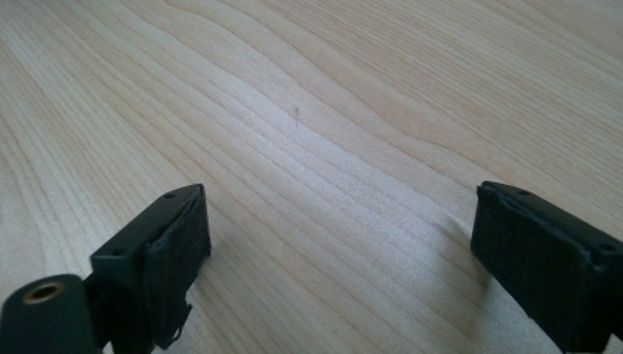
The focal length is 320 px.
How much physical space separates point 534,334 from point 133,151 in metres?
0.144

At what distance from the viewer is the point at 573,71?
0.460ft

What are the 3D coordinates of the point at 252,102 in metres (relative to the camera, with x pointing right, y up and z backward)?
(-0.024, 0.030, -0.130)

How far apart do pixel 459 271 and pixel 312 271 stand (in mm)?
46

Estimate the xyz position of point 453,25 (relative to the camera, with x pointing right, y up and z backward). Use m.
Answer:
(0.069, 0.073, -0.154)

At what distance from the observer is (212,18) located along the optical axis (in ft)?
0.508

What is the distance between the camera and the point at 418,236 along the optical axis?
105mm

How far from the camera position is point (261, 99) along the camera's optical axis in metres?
0.131

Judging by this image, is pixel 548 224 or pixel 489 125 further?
pixel 489 125

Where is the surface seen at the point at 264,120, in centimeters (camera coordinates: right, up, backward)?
(-1.9, 2.2, -12.6)

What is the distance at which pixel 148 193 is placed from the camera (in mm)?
111

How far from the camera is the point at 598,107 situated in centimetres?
13.1

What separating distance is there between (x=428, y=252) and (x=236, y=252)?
0.201 ft

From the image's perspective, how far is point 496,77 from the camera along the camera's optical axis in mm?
138

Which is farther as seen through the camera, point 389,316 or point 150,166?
point 150,166

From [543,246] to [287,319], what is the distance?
0.067 meters

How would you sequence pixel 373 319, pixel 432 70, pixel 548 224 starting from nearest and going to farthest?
pixel 548 224
pixel 373 319
pixel 432 70

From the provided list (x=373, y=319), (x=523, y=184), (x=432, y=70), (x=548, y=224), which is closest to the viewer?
(x=548, y=224)

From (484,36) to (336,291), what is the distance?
13.6 cm

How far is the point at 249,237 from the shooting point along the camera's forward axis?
10.4 centimetres

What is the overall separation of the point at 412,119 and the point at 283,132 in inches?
2.01

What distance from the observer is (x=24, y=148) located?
0.120 metres

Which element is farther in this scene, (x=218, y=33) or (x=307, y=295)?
(x=218, y=33)
